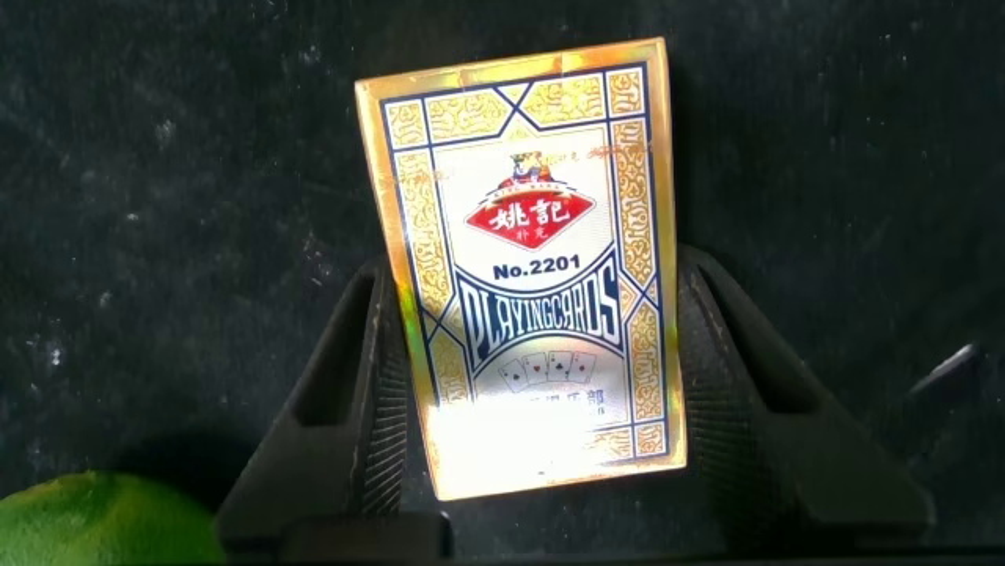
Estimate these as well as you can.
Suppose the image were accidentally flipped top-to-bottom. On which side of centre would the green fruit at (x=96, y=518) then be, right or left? Left
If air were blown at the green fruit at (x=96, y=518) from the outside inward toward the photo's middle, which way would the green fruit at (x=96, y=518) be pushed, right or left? Right
